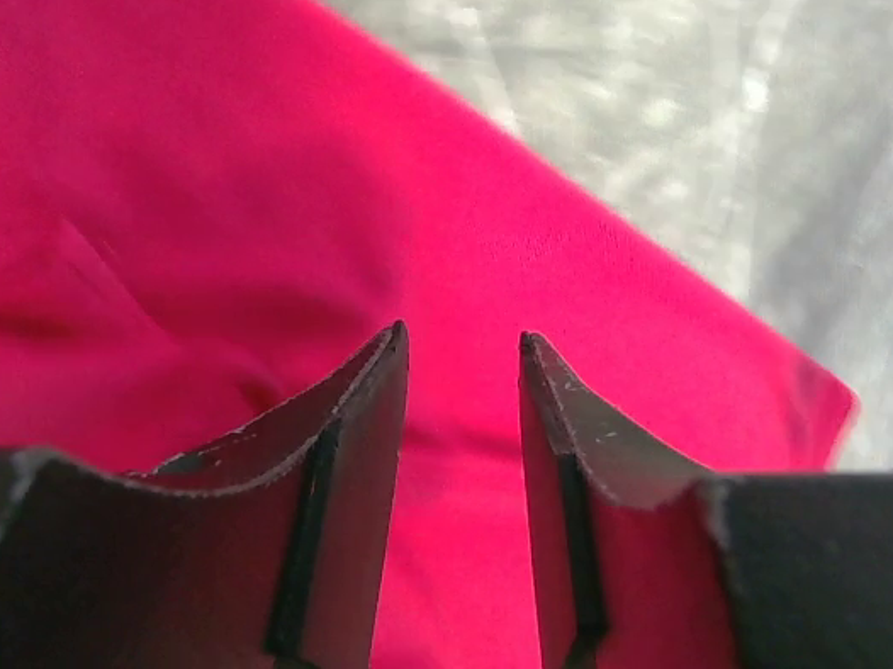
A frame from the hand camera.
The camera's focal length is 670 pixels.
How far off is the red fabric at x=202, y=194 from the hand's fingertips?
(A) 6.6 centimeters (B) 13.8 centimeters
(A)
